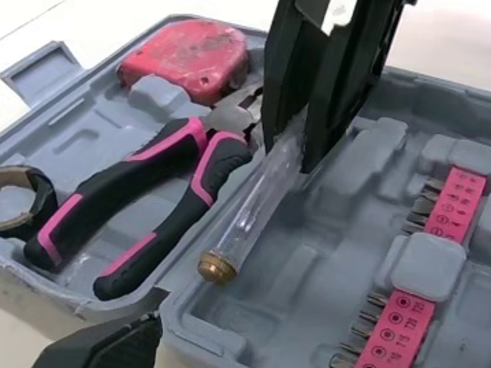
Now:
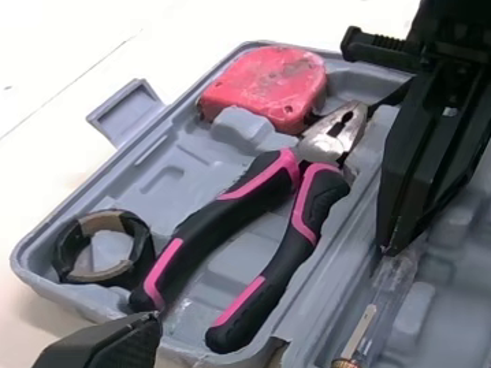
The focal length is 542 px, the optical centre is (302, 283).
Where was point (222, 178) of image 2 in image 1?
[131, 141]
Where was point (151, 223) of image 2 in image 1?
[55, 180]
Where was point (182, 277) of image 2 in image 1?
[82, 232]
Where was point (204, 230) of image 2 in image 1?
[105, 188]
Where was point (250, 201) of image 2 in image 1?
[156, 164]
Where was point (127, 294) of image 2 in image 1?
[22, 245]
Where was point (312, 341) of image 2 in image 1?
[190, 292]
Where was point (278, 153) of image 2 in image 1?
[186, 121]
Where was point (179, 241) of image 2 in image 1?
[79, 197]
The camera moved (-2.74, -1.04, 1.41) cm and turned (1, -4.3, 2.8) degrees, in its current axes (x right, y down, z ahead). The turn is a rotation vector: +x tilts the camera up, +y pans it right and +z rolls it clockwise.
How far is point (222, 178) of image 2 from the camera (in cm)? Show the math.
Match in image 1: (131, 141)
Lens distortion: small
With the camera's turn undone = (131, 141) rotated by (-1, 4.3, -2.8) degrees = (169, 161)
Parallax in x = 169 − 222 = -53 px
Pixels from centre = 169 − 302 = -133 px
Depth = (focal length × move right − pixels from centre × move ahead) ÷ parallax = (542 × (-2.74) − (-133) × 1.41) ÷ (-53) = (-1485.08 − (-187.53)) ÷ (-53) = -1297.55 ÷ (-53) = 24.5 cm
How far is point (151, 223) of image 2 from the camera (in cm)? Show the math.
Match in image 1: (55, 180)
Lens distortion: small
With the camera's turn undone = (55, 180) rotated by (-1, 4.3, -2.8) degrees = (99, 204)
Parallax in x = 99 − 151 = -52 px
Pixels from centre = 99 − 302 = -203 px
Depth = (focal length × move right − pixels from centre × move ahead) ÷ parallax = (542 × (-2.74) − (-203) × 1.41) ÷ (-52) = (-1485.08 − (-286.23)) ÷ (-52) = -1198.85 ÷ (-52) = 23.1 cm
